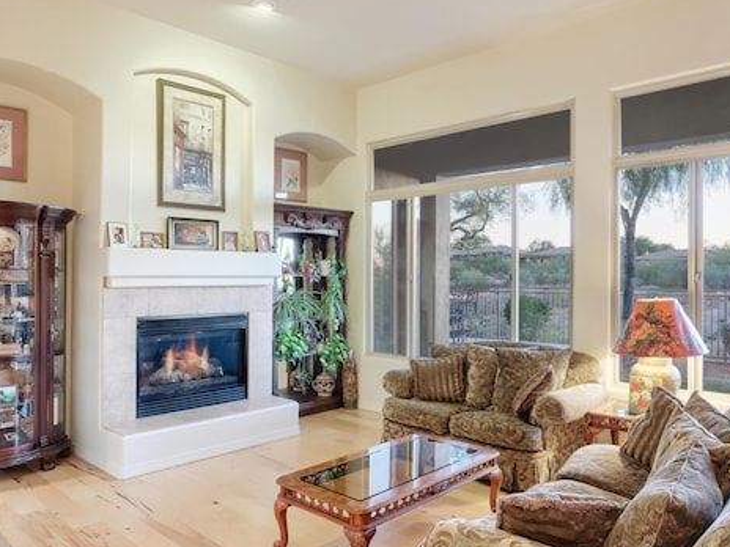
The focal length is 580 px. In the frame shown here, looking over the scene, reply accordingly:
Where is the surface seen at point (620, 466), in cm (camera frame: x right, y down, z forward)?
(129, 97, 294)

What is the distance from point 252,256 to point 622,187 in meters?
3.10

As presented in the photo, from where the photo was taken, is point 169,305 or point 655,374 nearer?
point 655,374

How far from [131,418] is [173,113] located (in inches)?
99.3

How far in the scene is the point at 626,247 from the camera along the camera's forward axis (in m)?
4.52

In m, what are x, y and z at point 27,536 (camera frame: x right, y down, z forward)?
(-1.83, 1.43, 3.06)

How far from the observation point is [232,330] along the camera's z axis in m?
5.26

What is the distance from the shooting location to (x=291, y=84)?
5731 millimetres

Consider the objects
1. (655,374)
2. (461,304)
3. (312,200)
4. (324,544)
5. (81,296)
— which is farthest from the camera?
(312,200)

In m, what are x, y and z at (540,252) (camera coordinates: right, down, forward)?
(1.50, -0.18, 5.01)

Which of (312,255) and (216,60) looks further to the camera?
(312,255)

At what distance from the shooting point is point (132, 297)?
177 inches

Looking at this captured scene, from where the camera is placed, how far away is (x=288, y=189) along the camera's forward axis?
637cm

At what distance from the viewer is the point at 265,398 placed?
5.34 meters

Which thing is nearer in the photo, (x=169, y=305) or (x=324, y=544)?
(x=324, y=544)

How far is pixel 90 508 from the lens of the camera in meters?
3.47

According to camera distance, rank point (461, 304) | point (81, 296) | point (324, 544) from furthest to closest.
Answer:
1. point (461, 304)
2. point (81, 296)
3. point (324, 544)

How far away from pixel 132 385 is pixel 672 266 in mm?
4186

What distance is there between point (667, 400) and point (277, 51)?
4.24 m

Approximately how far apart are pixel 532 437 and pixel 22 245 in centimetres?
373

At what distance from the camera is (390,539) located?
3.14m

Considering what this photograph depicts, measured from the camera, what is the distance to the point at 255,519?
335 centimetres

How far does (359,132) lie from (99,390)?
12.2 ft
